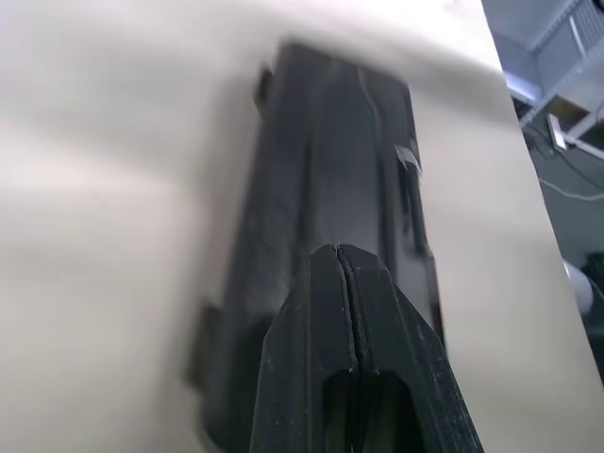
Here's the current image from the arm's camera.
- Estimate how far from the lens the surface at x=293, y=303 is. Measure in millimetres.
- The camera is 69mm from the surface at x=293, y=303.
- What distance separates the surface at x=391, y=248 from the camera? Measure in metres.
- Roughly 0.14m from the viewpoint.
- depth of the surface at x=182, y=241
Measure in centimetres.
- Close to 14cm.
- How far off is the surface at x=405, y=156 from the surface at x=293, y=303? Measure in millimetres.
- It comes to 126mm.
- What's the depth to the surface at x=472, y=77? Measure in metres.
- That's 0.31m.
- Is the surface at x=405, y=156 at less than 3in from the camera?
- no
